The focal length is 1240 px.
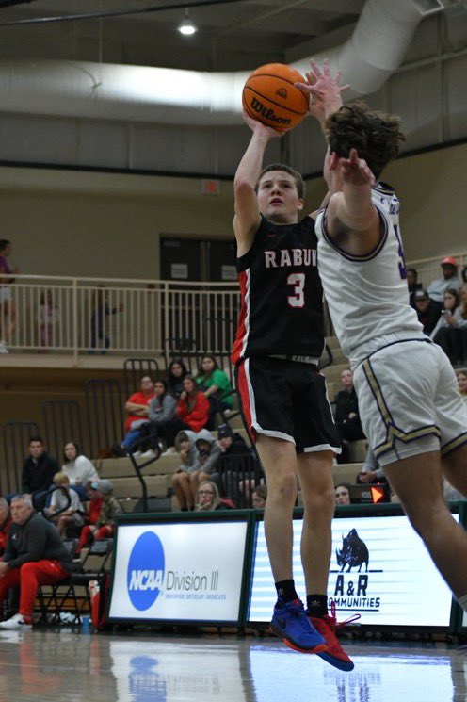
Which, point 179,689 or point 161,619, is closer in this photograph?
point 179,689

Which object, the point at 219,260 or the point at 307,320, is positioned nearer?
the point at 307,320

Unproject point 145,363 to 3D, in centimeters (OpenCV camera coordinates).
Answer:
(-155, 22, 2191)

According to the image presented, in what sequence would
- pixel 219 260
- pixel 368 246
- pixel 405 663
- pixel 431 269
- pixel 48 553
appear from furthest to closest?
pixel 219 260, pixel 431 269, pixel 48 553, pixel 405 663, pixel 368 246

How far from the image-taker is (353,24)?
22250 mm

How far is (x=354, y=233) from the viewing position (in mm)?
4617

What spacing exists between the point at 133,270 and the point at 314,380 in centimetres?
1913

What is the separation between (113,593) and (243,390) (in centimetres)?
561

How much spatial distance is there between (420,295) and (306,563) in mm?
11892

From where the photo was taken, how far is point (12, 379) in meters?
22.2

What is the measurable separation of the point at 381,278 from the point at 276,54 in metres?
20.2

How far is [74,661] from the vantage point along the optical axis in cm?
685

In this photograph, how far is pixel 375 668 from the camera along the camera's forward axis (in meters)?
6.23

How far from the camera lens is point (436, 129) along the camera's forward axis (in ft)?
71.2

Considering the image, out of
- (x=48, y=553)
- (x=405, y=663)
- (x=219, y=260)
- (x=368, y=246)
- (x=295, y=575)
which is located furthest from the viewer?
(x=219, y=260)

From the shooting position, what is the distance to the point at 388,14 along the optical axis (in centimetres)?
1858

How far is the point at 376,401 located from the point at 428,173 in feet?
59.1

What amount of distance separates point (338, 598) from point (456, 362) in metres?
7.68

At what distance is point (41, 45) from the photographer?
74.5 ft

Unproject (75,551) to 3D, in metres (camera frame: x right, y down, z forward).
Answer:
(-1.92, 2.45, 15.15)

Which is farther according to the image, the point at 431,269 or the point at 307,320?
the point at 431,269

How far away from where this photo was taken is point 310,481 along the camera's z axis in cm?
556

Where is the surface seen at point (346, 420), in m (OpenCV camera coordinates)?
(1.37, 0.85, 15.13)
